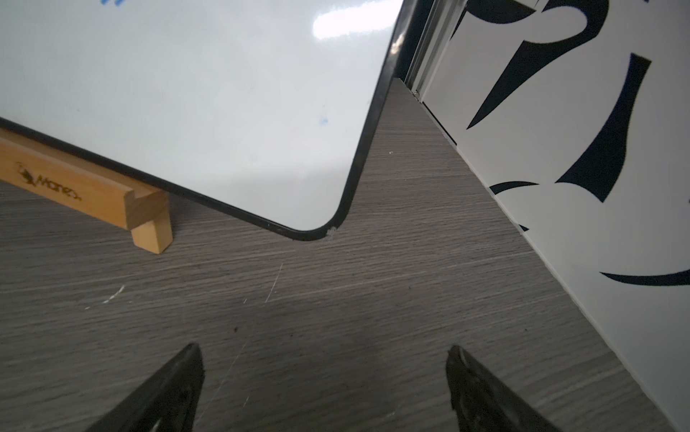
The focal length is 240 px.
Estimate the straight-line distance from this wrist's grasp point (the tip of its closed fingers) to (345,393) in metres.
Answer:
0.055

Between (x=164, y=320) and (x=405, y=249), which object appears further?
(x=405, y=249)

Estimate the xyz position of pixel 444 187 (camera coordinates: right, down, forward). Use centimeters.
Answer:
(12.0, -3.0, 26.6)

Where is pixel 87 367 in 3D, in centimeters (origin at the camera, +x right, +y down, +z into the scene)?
(-12.6, 7.1, 12.2)

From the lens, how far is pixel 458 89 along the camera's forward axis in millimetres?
376

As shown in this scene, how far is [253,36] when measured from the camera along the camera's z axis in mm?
101

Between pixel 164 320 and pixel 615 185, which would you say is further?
pixel 615 185

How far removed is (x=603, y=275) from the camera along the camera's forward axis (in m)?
0.237

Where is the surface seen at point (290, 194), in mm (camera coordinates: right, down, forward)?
(-24, -11, 125)

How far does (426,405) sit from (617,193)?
269 mm

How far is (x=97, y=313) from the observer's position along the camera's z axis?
137 mm

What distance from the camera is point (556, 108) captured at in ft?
0.864

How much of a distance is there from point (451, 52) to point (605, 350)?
0.390 m

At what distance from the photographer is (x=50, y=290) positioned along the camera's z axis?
0.140 metres

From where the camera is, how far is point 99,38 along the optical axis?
10.8cm

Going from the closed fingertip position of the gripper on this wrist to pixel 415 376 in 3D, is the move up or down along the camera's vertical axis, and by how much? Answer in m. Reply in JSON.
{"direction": "down", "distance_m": 0.037}

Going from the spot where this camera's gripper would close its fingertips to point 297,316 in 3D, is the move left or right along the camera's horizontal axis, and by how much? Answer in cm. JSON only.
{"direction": "left", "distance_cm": 2.5}

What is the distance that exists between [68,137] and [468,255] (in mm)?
279

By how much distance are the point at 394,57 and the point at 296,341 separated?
14.5 centimetres

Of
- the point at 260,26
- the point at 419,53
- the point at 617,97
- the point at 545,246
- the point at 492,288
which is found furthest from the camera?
the point at 419,53

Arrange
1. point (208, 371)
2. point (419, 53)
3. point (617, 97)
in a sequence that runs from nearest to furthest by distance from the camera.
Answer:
point (208, 371), point (617, 97), point (419, 53)

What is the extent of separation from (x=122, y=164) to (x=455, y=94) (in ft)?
1.385

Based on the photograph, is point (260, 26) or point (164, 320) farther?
point (164, 320)

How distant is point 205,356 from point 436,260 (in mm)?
173

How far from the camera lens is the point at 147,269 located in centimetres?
15.6

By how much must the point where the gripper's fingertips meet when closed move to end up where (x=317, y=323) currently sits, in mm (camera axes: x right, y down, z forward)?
(-12, 12, 57)

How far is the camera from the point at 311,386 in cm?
13.2
